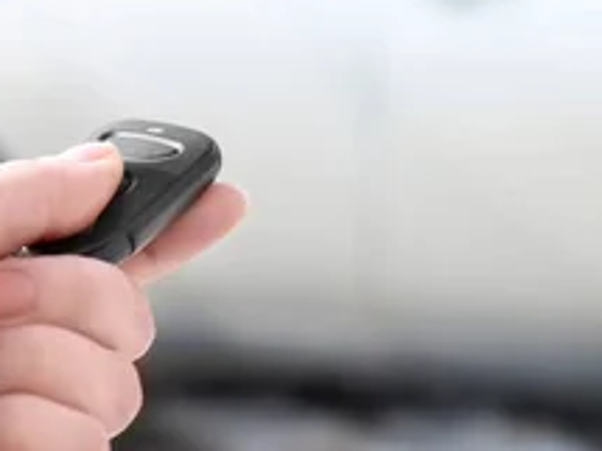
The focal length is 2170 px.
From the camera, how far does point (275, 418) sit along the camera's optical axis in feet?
13.5

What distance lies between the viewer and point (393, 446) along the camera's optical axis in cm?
390

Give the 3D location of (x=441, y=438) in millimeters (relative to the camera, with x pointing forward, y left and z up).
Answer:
(3928, -254, -386)

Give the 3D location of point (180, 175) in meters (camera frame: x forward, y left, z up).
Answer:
(1.30, 0.07, 0.03)

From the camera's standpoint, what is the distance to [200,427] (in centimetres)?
408

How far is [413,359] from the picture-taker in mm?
3574

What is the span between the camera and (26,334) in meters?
1.21

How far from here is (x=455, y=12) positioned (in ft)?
11.0

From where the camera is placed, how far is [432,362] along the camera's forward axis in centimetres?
356

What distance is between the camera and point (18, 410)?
3.98ft

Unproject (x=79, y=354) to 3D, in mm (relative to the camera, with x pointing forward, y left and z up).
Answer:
(1216, 123, -72)

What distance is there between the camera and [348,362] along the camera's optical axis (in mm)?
3622
